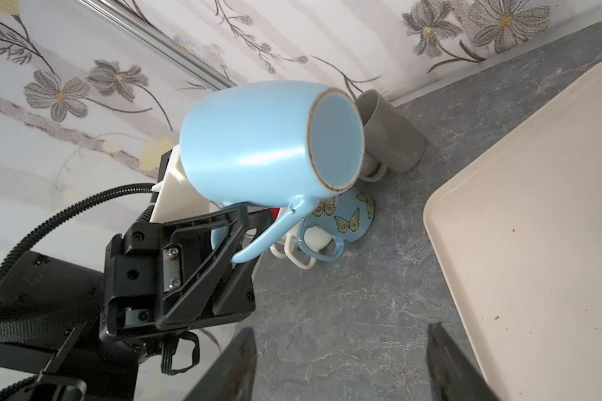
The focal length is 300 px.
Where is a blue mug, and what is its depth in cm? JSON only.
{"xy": [272, 139], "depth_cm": 15.4}
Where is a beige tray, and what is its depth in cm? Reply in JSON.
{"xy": [589, 229], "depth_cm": 26.1}
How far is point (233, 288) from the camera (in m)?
0.195
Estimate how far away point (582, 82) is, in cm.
32.4
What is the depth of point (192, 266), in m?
0.198
